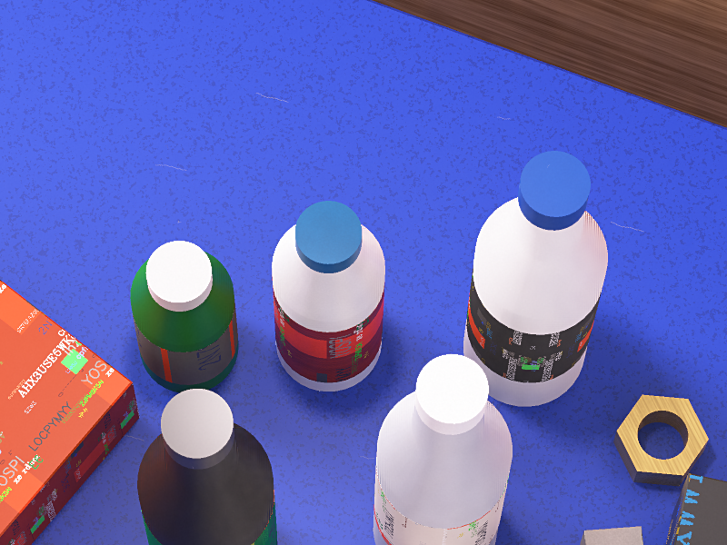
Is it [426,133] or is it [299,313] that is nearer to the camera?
[299,313]

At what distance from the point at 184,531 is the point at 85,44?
33.3 cm

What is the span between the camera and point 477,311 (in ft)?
4.863

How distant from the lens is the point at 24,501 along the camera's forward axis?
1488 mm

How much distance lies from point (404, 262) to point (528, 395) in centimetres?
9.7

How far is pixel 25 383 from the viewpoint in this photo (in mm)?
1507

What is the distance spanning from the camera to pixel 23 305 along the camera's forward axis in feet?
4.984

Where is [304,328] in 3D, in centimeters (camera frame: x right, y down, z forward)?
(-2.7, 2.6, 148.2)

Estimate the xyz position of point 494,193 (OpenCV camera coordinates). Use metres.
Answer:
(0.066, -0.040, 1.604)

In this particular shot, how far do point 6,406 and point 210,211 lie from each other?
162 mm

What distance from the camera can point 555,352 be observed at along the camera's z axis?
1490 mm

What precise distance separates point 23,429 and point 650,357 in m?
0.312

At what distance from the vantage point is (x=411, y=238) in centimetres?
159.6

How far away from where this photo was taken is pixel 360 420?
5.135ft

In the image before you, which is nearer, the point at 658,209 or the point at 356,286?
the point at 356,286

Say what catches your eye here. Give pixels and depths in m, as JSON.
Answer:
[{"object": "nut", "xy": [669, 415], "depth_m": 1.552}]

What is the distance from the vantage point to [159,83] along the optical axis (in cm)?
162.2

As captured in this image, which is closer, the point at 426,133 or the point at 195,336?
the point at 195,336
